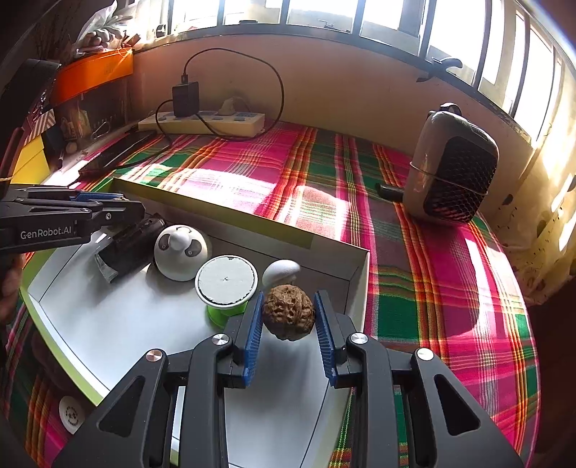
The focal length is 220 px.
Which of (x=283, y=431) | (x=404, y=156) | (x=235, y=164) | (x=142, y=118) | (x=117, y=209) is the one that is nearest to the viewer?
(x=283, y=431)

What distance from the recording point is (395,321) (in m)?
0.141

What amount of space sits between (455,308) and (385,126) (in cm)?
37.7

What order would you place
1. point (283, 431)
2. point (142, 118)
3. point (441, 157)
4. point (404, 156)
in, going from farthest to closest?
point (142, 118) > point (404, 156) > point (441, 157) > point (283, 431)

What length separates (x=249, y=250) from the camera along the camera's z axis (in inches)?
6.58

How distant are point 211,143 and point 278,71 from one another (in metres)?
0.213

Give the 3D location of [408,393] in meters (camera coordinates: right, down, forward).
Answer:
(0.044, 0.054, 0.056)

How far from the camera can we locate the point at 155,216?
0.156 metres

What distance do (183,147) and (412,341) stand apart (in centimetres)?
37.1

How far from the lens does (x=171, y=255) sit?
0.136 m

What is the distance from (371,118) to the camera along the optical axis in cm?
37.5

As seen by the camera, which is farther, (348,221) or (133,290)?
(348,221)

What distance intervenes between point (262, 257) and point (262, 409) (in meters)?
0.105

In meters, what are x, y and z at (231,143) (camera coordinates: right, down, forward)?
(-0.085, -0.152, 0.312)

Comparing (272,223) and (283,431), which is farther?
(272,223)

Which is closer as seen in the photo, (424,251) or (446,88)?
(424,251)

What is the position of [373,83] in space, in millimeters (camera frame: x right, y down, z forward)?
(167, -303, 321)

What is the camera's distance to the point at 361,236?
0.199 meters

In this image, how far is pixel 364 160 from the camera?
0.329 meters

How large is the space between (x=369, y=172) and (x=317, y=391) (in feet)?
0.950

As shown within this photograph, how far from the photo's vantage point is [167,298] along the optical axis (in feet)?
0.433

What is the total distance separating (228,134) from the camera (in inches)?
12.93

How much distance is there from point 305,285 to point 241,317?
0.228 feet
